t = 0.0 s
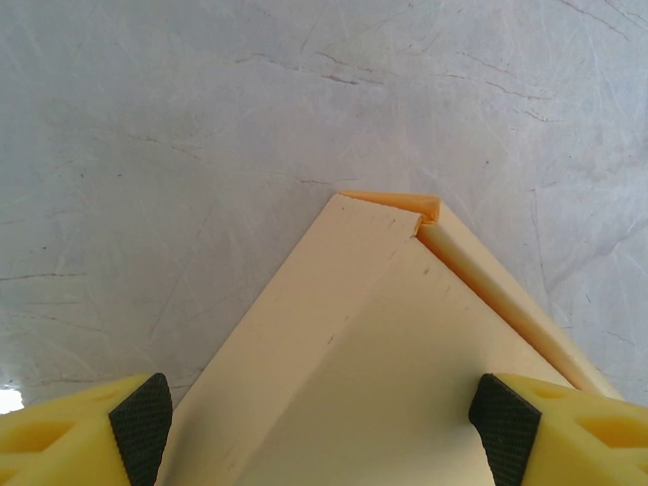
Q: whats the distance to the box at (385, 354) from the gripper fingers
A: 2.4 cm
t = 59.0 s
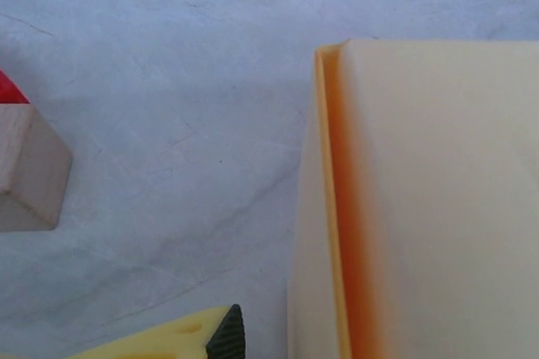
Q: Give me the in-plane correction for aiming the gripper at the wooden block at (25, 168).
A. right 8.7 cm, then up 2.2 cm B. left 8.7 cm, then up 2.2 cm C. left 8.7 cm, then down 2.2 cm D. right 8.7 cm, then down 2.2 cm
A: B. left 8.7 cm, then up 2.2 cm
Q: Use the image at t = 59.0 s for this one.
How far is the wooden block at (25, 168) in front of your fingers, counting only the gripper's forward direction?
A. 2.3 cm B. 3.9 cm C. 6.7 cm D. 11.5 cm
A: B. 3.9 cm
